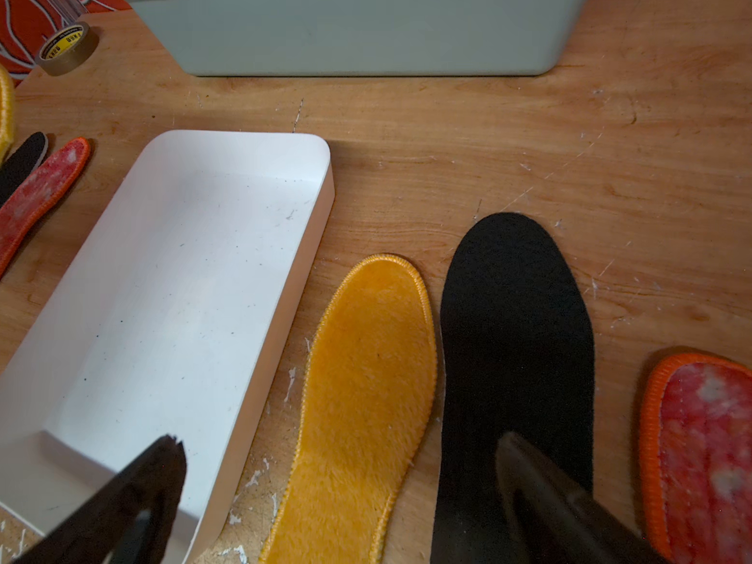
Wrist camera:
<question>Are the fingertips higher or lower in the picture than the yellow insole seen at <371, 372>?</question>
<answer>lower</answer>
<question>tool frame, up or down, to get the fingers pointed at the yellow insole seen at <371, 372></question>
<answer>down</answer>
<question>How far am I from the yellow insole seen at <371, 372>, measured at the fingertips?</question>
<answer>~0.112 m</answer>
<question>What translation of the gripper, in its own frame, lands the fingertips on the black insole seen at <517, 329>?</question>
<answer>right: 0.104 m, then down: 0.028 m, then forward: 0.094 m</answer>
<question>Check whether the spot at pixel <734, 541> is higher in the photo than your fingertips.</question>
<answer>no</answer>
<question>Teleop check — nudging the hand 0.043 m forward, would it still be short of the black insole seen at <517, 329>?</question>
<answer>yes</answer>
